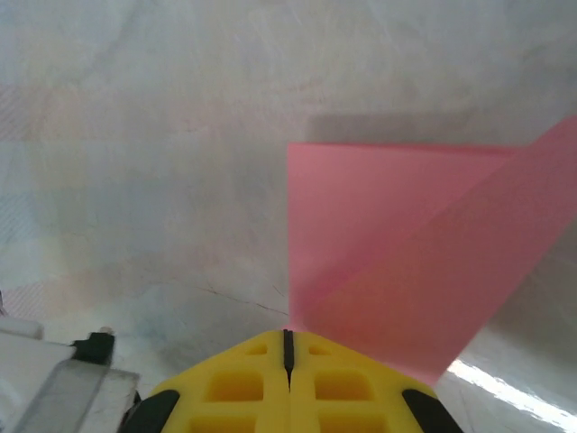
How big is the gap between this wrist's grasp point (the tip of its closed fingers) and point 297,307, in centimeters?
4.7

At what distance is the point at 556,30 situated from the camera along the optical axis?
0.077 m

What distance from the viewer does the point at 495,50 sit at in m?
0.085

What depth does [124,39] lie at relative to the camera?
196mm

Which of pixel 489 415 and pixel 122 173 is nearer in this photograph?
pixel 489 415

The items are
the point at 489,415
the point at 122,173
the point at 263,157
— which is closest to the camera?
the point at 489,415

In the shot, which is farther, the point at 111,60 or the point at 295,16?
the point at 111,60

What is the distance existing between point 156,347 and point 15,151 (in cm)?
30.1

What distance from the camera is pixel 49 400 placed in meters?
0.091

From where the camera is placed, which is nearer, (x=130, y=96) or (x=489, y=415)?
(x=489, y=415)

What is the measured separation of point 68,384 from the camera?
96mm

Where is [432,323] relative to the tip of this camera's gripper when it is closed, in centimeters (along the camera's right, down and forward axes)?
(4.2, -0.4, 1.0)

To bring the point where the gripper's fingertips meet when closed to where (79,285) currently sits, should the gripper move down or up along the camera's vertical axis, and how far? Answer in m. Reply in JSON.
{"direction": "down", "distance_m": 0.025}

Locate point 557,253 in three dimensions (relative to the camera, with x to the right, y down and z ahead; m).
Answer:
(0.065, 0.009, 0.084)

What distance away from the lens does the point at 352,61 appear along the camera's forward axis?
0.110 m

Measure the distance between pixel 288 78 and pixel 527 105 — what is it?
0.247ft

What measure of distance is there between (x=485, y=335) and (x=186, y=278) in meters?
0.146

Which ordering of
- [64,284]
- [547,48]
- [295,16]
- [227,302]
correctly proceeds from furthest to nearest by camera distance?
[64,284] > [227,302] > [295,16] > [547,48]

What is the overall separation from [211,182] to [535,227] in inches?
4.95

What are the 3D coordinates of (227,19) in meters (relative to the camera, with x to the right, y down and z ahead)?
(-0.023, -0.080, 0.142)

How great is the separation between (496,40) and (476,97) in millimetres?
13

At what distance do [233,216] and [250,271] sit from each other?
2.6 centimetres

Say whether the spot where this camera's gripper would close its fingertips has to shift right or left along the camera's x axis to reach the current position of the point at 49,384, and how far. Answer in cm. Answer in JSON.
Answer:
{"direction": "left", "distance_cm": 6.5}

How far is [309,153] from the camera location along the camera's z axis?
0.126 meters

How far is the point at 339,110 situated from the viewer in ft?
0.379

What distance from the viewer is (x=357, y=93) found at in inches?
4.35

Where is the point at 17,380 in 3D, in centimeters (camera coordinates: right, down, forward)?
(-7.1, 4.3, 9.4)
